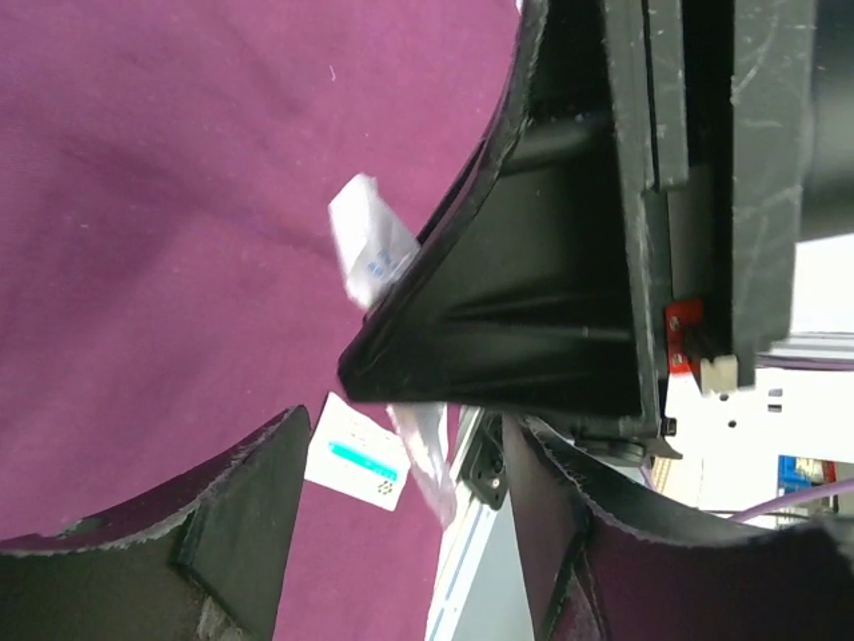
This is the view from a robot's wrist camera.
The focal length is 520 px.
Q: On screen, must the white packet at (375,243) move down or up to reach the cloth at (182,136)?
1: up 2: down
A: 1
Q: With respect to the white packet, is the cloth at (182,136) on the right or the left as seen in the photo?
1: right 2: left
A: 2
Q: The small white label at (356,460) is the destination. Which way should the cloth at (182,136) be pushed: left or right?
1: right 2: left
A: 1
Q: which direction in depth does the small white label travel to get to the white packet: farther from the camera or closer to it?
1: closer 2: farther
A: 1
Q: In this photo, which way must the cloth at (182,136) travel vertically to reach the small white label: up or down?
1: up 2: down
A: 2
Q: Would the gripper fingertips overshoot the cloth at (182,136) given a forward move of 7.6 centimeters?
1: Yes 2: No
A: 2
